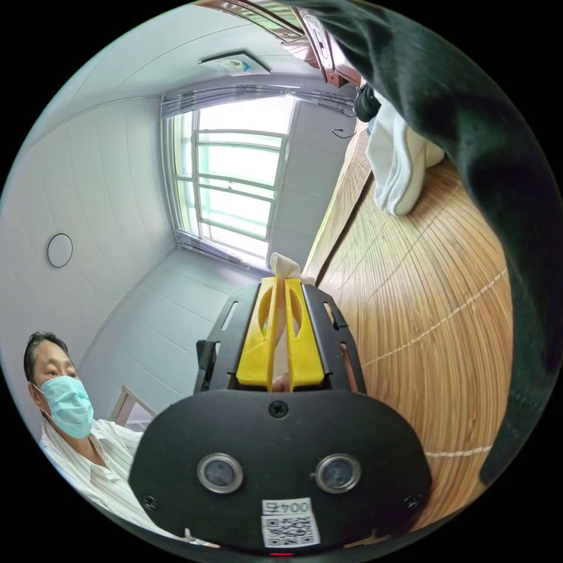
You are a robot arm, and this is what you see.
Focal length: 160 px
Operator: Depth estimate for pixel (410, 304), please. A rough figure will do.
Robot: About 8 centimeters
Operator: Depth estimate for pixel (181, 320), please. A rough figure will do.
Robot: About 213 centimeters
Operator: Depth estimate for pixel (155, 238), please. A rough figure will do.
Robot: About 231 centimeters
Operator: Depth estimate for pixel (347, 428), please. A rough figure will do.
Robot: About 4 centimeters
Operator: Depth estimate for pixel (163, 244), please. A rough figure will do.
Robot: About 258 centimeters
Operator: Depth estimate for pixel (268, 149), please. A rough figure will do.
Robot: About 154 centimeters
